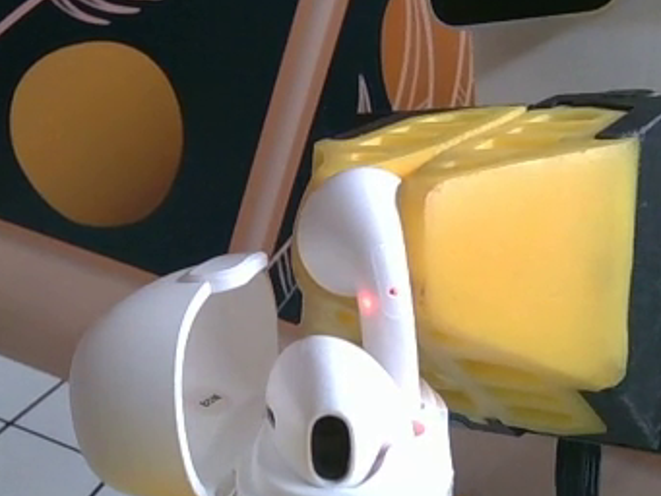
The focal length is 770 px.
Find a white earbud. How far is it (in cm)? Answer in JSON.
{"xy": [338, 413], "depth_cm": 6.9}
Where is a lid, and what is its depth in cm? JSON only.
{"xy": [171, 371], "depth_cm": 7.0}
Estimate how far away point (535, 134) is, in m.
0.112
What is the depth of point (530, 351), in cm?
9.6
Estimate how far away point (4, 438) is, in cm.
62.7
